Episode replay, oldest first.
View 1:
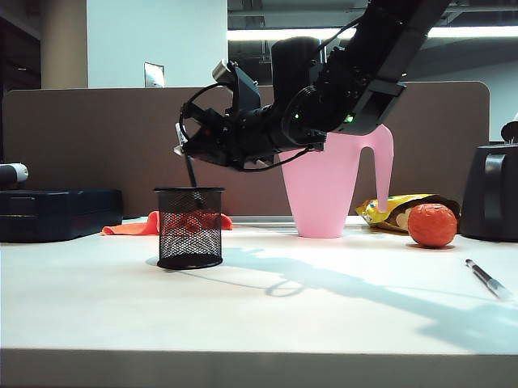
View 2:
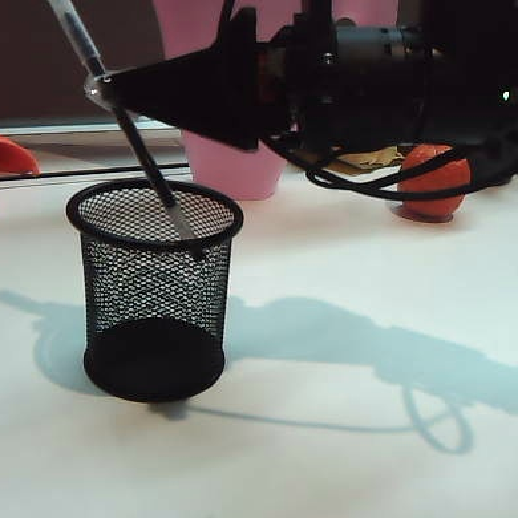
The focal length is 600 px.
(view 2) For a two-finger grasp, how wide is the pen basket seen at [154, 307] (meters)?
approximately 0.075 m
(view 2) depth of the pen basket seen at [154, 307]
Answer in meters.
approximately 0.311 m
